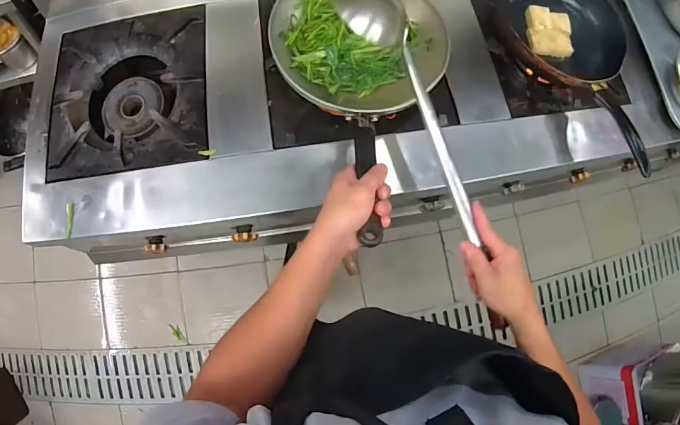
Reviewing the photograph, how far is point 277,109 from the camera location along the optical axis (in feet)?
2.19

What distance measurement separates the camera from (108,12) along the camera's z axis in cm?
70.7

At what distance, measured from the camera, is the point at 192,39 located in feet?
2.27

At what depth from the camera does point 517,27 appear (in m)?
0.72

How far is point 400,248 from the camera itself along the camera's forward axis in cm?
139.1

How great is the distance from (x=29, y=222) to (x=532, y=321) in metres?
0.77

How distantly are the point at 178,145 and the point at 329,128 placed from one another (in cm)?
24.2

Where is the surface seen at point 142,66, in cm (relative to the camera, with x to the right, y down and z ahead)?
(-42.9, -29.9, 83.1)

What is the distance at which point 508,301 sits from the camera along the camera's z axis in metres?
0.48

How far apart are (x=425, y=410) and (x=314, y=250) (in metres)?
0.23

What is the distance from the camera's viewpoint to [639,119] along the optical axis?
2.460 ft

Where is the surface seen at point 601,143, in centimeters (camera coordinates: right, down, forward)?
(48.9, -11.7, 70.7)

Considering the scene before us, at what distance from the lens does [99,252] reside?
0.84 m

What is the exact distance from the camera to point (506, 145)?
2.284ft

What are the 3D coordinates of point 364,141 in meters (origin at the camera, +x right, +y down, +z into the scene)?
(0.032, -0.093, 0.566)
